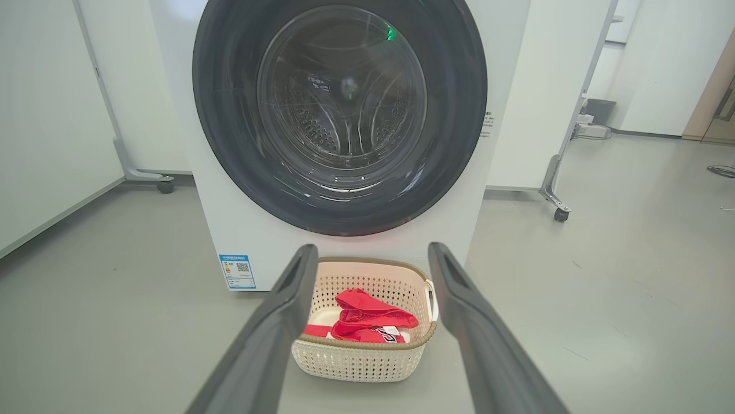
**Tell me how far into the scene the surface at (460, 212) sits, measured from the camera. (in mm)**
614

**Estimate the true distance between the surface at (489, 72) and the surface at (221, 189). (in mm)**
566

**Find the distance between the surface at (221, 189) and the camera. (in mm)**
599

